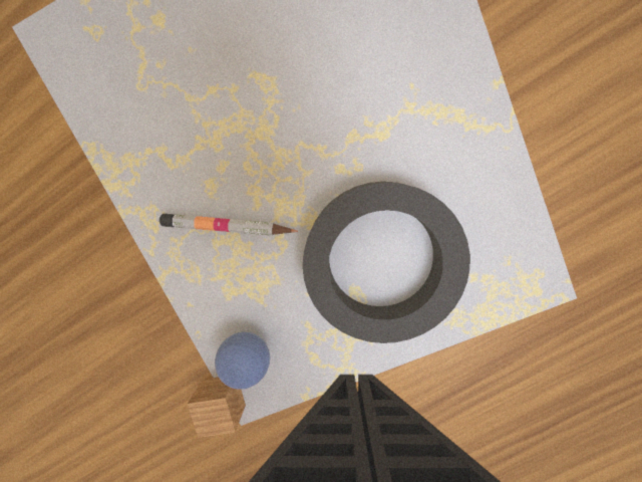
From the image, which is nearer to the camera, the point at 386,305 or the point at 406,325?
the point at 406,325

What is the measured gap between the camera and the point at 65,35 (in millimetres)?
228

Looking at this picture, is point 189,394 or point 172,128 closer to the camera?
point 172,128

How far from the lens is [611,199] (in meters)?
0.23

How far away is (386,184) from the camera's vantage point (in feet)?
0.71

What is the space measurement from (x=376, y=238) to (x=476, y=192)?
7.6cm

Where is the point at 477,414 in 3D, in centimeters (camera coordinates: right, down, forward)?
(12.7, 14.0, 27.4)

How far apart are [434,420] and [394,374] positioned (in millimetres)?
53

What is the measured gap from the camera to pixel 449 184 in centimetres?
23.7

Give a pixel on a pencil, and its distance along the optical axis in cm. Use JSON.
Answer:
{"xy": [223, 225], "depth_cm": 24.1}

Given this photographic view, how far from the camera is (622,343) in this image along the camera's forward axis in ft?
0.84

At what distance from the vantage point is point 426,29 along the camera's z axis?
8.56 inches

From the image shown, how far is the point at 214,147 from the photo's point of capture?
0.24 metres

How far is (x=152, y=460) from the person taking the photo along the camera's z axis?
0.30 meters

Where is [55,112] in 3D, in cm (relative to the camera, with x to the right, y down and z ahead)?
(-18.7, -9.0, 23.9)

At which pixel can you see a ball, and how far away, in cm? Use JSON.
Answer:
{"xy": [242, 360], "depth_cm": 23.2}

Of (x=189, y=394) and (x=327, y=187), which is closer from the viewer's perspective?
(x=327, y=187)

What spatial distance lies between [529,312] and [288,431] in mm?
214

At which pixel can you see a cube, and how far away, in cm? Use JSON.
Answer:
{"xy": [216, 408], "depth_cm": 24.9}

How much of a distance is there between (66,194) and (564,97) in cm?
35.4
